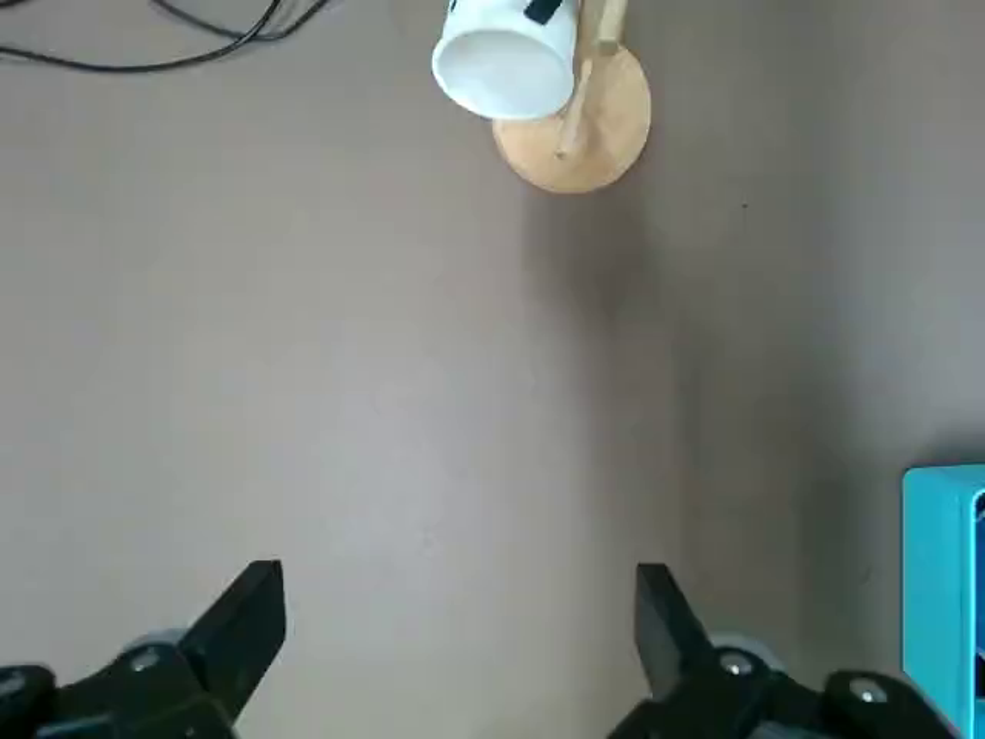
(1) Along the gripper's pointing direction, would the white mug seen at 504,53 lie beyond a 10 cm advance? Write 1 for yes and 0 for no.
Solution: 1
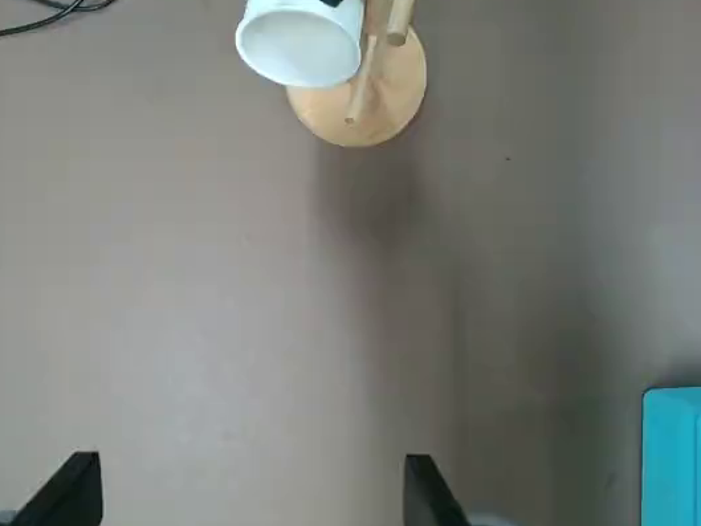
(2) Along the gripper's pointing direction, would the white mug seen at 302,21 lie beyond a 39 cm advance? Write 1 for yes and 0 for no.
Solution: 0
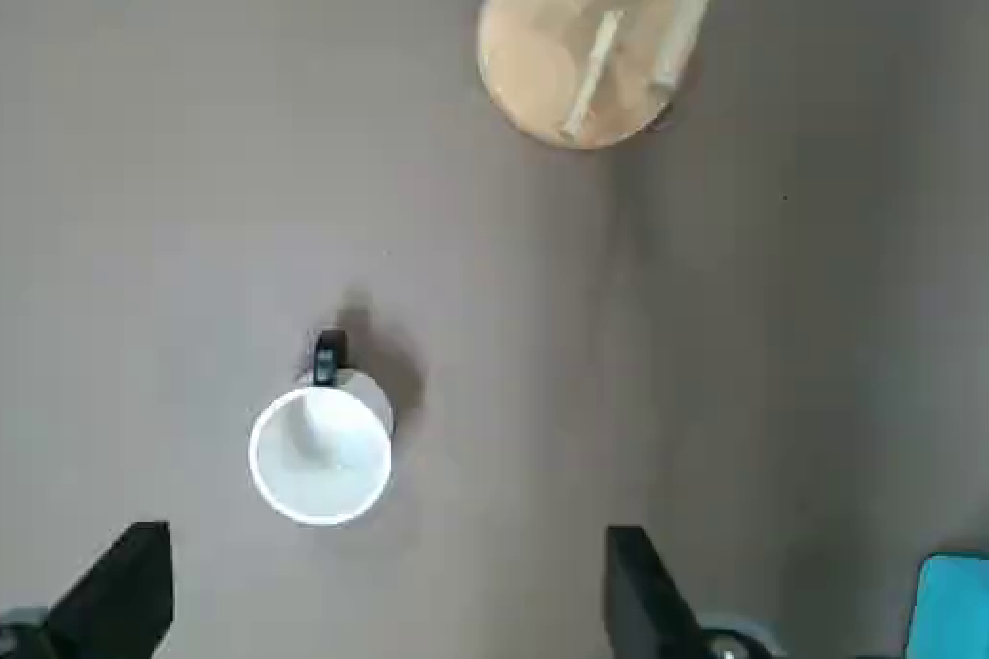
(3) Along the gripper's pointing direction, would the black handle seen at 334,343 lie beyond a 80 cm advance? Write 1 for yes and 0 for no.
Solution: 0
